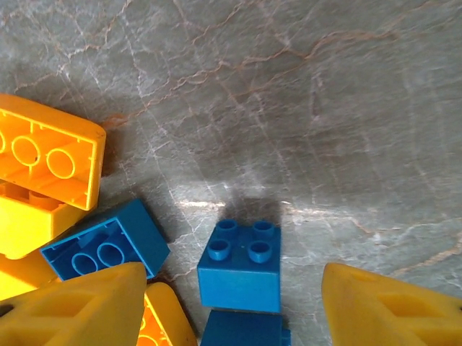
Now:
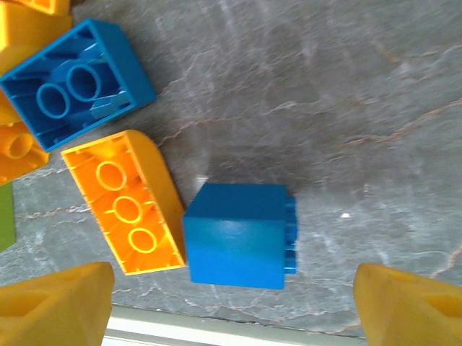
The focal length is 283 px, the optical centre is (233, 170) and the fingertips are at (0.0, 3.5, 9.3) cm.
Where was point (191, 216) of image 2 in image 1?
out of view
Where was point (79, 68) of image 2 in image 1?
[107, 245]
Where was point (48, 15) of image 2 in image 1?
[83, 210]
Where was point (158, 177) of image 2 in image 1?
[172, 316]
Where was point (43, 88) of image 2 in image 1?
[77, 256]
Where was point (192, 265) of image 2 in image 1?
out of view
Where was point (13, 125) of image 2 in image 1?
[50, 281]
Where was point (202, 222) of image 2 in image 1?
out of view
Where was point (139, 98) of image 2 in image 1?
[157, 265]
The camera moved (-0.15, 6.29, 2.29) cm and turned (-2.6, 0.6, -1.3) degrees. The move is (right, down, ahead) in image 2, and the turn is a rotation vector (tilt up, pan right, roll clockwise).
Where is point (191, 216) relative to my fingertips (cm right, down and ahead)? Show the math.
Same point in image 1: out of view, so can't triangulate
Estimated depth ≈ 10.6 cm
Right of the camera = (x - centre x) * depth / focal length = (191 - 233) * 10.6 / 283 = -1.6 cm
Down from the camera = (y - centre y) * depth / focal length = (216 - 170) * 10.6 / 283 = 1.7 cm
From the fingertips = (right, down, depth) - fingertips = (-1.6, 1.7, 10.6) - (0.0, 3.5, 9.3) = (-1.6, -1.8, 1.3) cm
Between the fingers? no
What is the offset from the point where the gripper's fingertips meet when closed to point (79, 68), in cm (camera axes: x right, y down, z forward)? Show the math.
Same point in image 1: (107, 245)
Lens distortion: small
With the camera's turn undone = (107, 245) rotated by (2.6, -0.6, 1.3) degrees = (103, 229)
Shift in y = 229 - 68 = 161 px
Pixels from centre = 229 - 170 = 59 px
Depth = (focal length * move down - pixels from centre * move ahead) / shift = (283 * 6.29 - 59 * 2.29) / 161 = (1780.07 - 135.11) / 161 = 1644.96 / 161 = 10.2 cm
Right of the camera = (x - centre x) * depth / focal length = (79 - 233) * 10.2 / 283 = -5.6 cm
Down from the camera = (y - centre y) * depth / focal length = (68 - 170) * 10.2 / 283 = -3.7 cm
From the fingertips = (right, down, depth) - fingertips = (-5.6, -3.7, 10.2) - (0.0, 3.5, 9.3) = (-5.6, -7.2, 0.9) cm
Between the fingers? no
